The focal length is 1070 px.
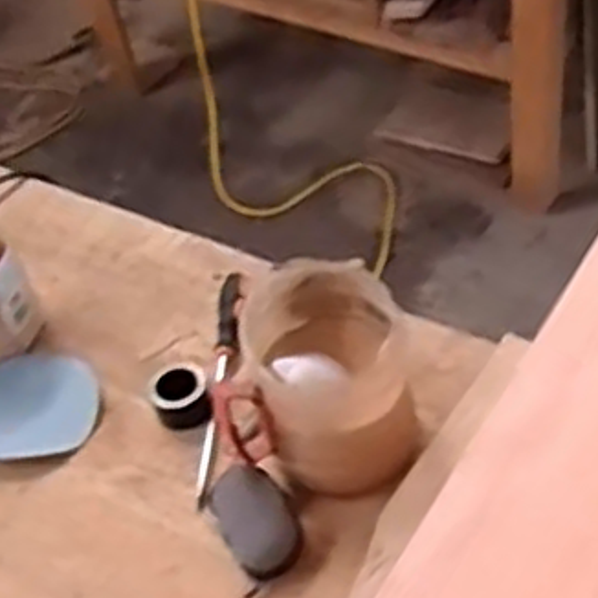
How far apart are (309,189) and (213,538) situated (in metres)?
1.40

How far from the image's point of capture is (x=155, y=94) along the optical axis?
2.29 meters

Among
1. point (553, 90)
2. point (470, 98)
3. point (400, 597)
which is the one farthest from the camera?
point (470, 98)

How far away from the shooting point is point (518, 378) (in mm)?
618

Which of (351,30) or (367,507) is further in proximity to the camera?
(351,30)

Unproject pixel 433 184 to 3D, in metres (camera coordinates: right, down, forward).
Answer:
(0.265, -0.224, 2.085)

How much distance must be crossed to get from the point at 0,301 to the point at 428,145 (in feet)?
4.47

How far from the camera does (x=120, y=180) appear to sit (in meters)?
2.13

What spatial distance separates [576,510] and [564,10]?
55.92 inches

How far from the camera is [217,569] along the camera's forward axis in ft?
2.56

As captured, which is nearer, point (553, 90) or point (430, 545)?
point (430, 545)

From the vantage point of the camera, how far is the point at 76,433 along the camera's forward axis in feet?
2.88

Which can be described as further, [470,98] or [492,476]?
[470,98]

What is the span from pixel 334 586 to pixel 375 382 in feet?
0.49

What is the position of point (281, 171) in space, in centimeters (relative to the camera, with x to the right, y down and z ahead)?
(-3.0, -25.4, 216.7)

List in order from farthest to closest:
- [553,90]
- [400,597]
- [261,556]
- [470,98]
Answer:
[470,98]
[553,90]
[261,556]
[400,597]

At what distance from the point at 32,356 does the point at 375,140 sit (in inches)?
53.46

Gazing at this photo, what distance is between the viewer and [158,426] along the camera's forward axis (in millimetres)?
872

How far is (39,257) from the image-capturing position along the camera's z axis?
1049 mm

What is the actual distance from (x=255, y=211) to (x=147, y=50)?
58.8cm

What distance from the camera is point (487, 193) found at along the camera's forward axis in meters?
2.06

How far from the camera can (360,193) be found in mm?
2110

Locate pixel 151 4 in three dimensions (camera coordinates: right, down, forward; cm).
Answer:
(-32.9, -67.3, 253.2)
